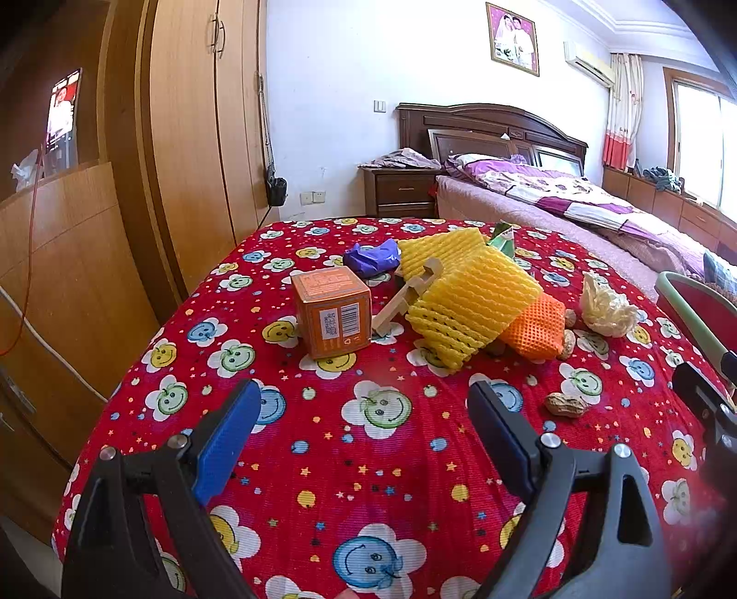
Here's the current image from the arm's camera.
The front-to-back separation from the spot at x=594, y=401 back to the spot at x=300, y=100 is 1.37 m.
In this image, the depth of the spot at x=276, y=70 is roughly 1.35 m.
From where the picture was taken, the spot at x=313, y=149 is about 1.71 m away.
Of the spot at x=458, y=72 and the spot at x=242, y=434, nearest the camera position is the spot at x=242, y=434.
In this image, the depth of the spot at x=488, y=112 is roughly 1.70 m.
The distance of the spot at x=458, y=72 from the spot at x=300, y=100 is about 1.21 m.
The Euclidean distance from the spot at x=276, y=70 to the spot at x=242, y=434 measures 2.13 m.
